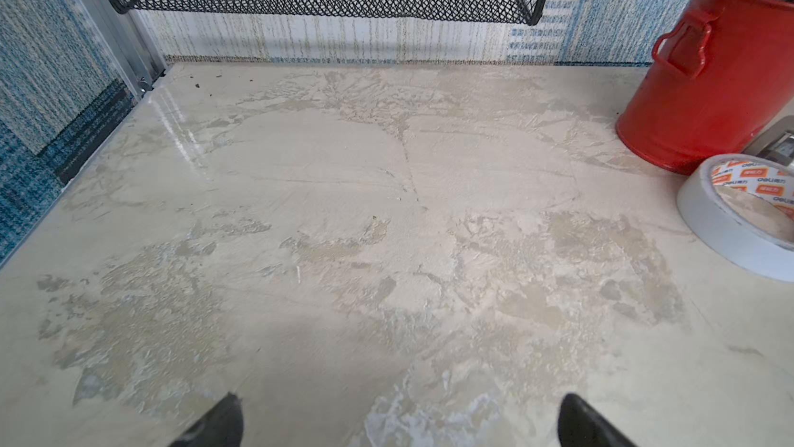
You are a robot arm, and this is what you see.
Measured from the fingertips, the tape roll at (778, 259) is 26.0cm away.
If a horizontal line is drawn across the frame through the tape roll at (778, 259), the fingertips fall below it.
